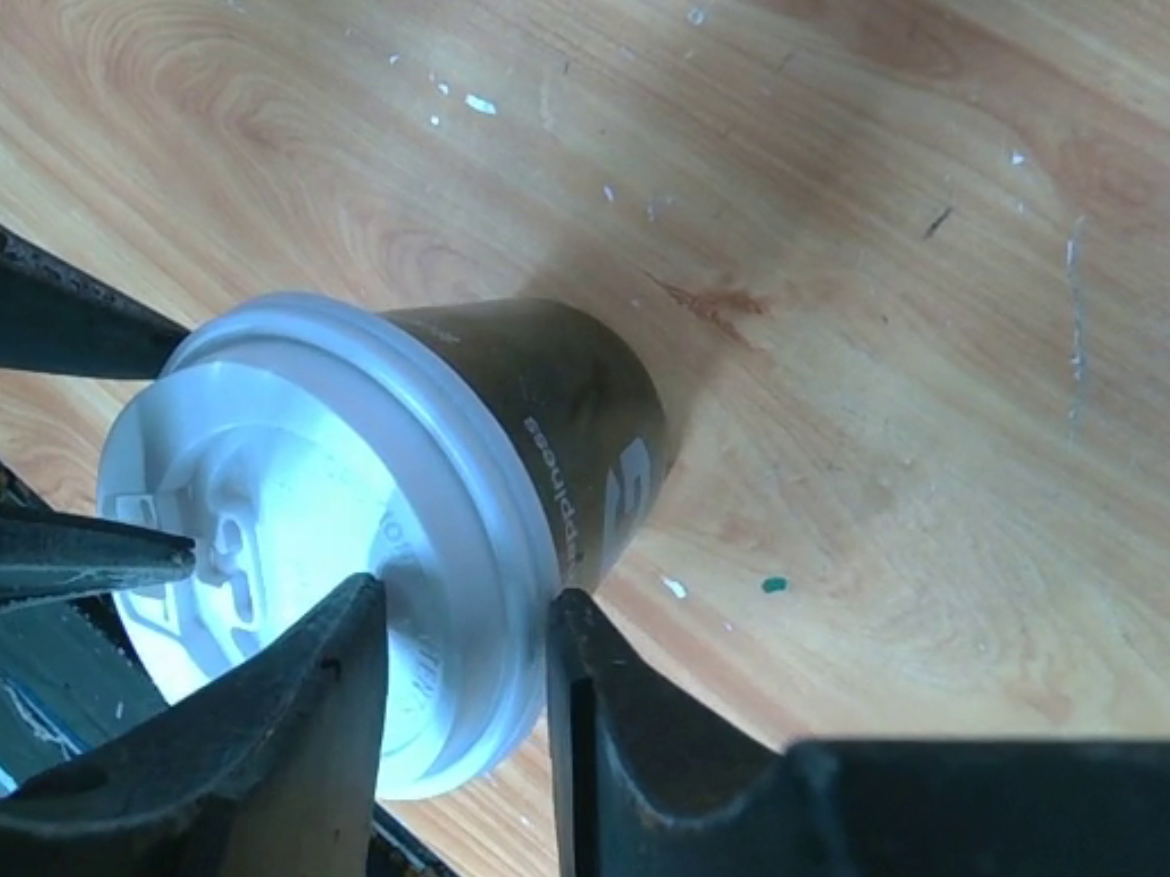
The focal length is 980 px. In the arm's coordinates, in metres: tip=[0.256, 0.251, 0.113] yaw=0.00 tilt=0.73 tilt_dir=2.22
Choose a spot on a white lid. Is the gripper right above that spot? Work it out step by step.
White lid: at (310, 450)
Where the gripper would land: (465, 598)
Offset right in the image ~ -0.022 m
Offset up in the image ~ 0.023 m
Image right, in the arm's axes = (cos(yaw), sin(yaw)) = (cos(0.00), sin(0.00)) = (1.000, 0.000)
Image up, in the arm's axes = (-sin(yaw), cos(yaw)) = (0.000, 1.000)
Move = offset right * image right + offset up * image up = -0.022 * (1.000, 0.000) + 0.023 * (0.000, 1.000) = (-0.022, 0.023) m
Target = tip + move = (0.256, 0.251) + (-0.022, 0.023) = (0.234, 0.274) m
Length of the move = sqrt((-0.022)**2 + 0.023**2) = 0.032 m
Lined up (within 0.02 m)? 0.032 >= 0.02, so no
